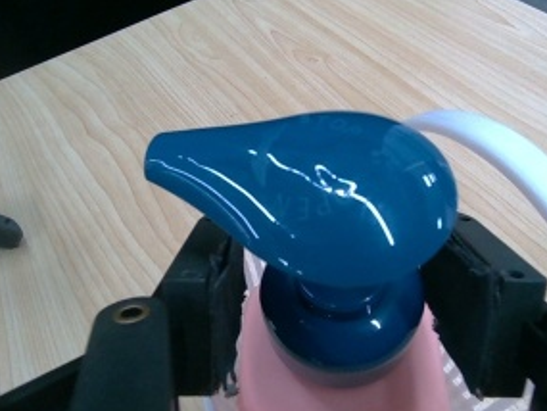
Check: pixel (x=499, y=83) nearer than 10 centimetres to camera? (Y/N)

N.

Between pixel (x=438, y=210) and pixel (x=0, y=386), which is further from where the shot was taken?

Pixel (x=0, y=386).

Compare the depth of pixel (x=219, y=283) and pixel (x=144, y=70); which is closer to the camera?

Pixel (x=219, y=283).

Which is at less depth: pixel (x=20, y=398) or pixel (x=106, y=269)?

Pixel (x=20, y=398).

